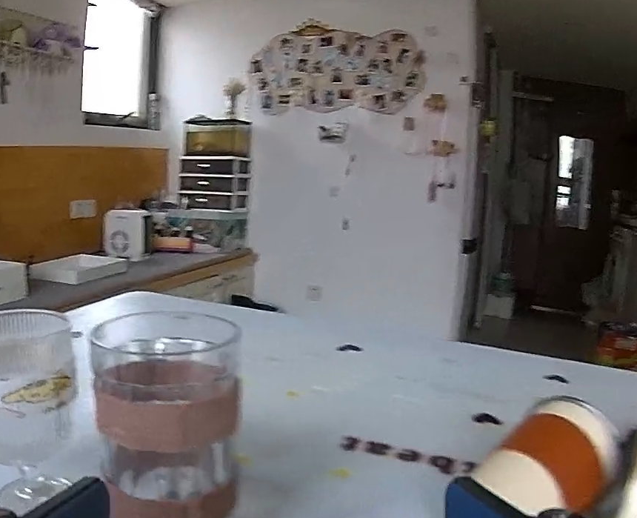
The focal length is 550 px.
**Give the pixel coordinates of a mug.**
(167, 455)

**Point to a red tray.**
red tray not found

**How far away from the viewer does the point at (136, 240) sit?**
7.8 ft

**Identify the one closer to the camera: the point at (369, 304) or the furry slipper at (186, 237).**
not in the image

